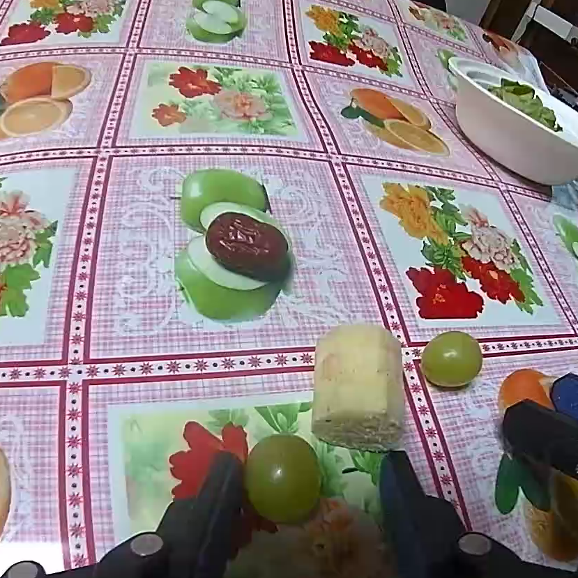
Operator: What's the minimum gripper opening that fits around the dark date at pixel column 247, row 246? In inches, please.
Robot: Looks like 0.9 inches.
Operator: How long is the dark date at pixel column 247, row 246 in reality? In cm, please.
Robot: Roughly 3.3 centimetres at its longest.
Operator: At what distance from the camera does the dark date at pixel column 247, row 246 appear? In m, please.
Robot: 0.156 metres or so.
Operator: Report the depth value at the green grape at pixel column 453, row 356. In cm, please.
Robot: Close to 15.4 centimetres.
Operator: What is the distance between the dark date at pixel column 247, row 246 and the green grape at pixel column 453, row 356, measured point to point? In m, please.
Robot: Roughly 0.087 metres in a straight line.
